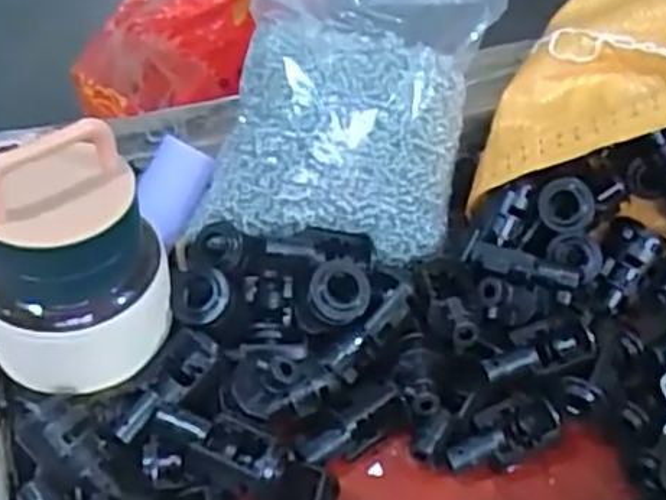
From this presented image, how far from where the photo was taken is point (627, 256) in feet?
1.34

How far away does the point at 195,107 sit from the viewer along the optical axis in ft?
1.60

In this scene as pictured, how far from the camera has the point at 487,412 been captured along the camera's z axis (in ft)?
1.21

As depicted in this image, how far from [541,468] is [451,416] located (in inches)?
1.88

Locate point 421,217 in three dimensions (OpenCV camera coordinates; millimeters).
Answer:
(45, -17, 415)

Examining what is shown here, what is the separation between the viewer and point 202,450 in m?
0.32

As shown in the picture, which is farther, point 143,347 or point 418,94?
point 418,94

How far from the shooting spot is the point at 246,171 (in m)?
0.40

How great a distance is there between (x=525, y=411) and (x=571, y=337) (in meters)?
0.04

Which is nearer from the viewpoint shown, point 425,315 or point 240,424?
point 240,424

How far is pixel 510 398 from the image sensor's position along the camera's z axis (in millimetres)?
370

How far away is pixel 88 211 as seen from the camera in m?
0.32

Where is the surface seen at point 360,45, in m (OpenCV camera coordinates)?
(0.014, -0.104, 0.406)

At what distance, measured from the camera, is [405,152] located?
1.305ft

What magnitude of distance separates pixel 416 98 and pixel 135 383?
0.614ft

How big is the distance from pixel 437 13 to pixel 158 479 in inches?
10.66

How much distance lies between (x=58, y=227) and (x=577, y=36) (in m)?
0.28

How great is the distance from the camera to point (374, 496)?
36.2 centimetres

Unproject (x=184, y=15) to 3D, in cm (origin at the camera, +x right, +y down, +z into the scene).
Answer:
(-13.9, -22.1, 75.0)

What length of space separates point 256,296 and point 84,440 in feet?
0.34

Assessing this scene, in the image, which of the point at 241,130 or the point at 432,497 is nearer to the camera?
the point at 432,497
